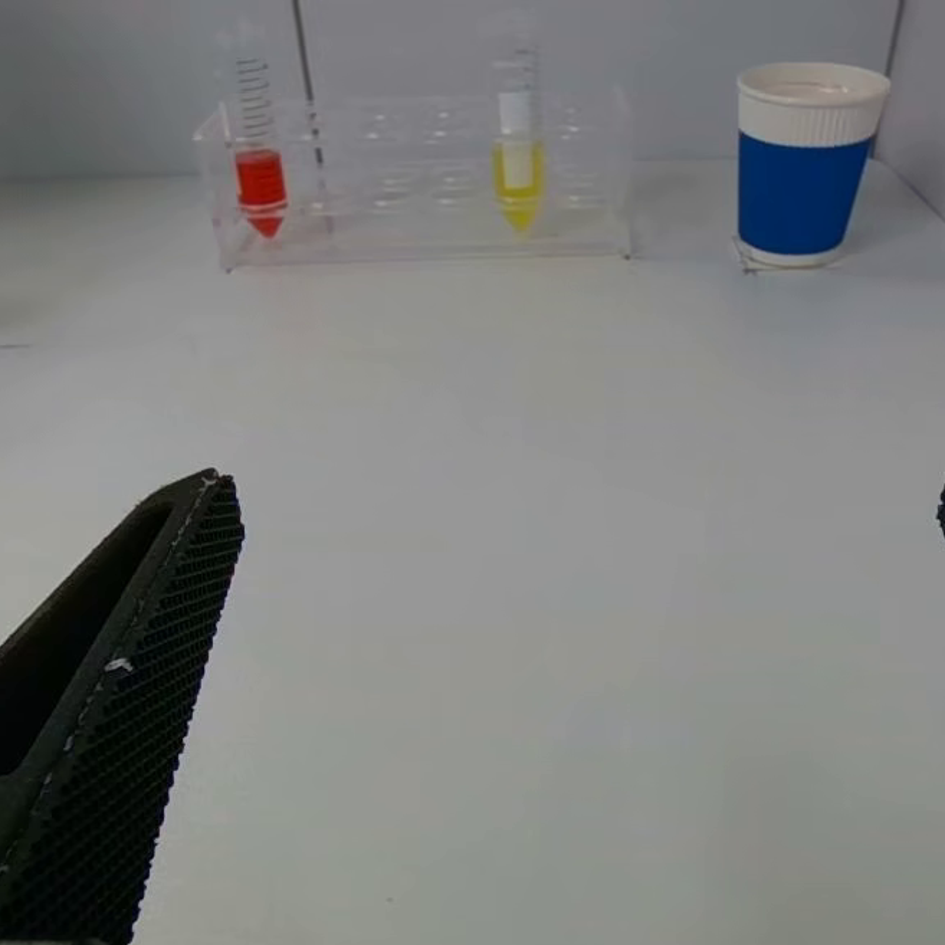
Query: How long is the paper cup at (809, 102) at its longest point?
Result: 11 cm
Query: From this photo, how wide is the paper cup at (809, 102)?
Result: 6 cm
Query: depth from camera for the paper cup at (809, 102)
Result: 46 cm
